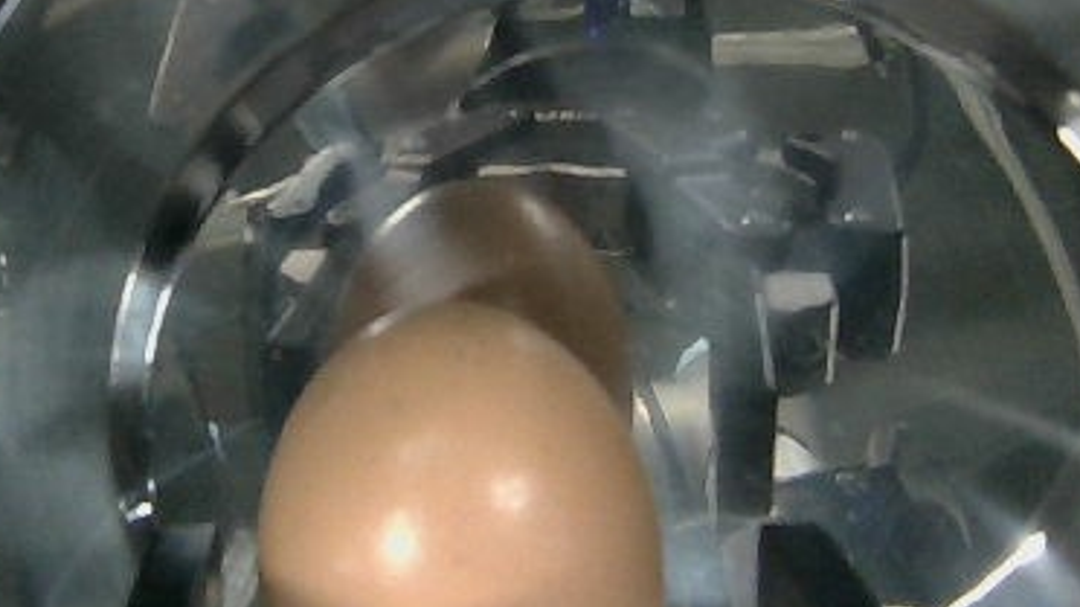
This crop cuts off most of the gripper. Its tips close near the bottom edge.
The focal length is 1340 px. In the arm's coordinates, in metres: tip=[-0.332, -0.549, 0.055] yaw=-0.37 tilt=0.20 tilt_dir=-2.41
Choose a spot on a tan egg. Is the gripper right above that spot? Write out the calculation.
Tan egg: at (457, 556)
Going straight down, the gripper lands at: (488, 499)
Offset right in the image: about -0.003 m
Offset up in the image: about 0.028 m (as if seen from straight overhead; perspective puts the point's pixel below the landing spot)
Image right, in the arm's axes = (cos(yaw), sin(yaw)) = (cos(-0.37), sin(-0.37)) = (0.932, -0.362)
Image up, in the arm's axes = (-sin(yaw), cos(yaw)) = (0.362, 0.932)
Move = offset right * image right + offset up * image up = -0.003 * (0.932, -0.362) + 0.028 * (0.362, 0.932) = (0.007, 0.027) m
Goal = tip + move = (-0.332, -0.549) + (0.007, 0.027) = (-0.325, -0.522) m
Length of the move = sqrt(0.007^2 + 0.027^2) = 0.028 m
Lined up (within 0.02 m)? 0.028 >= 0.02, so no
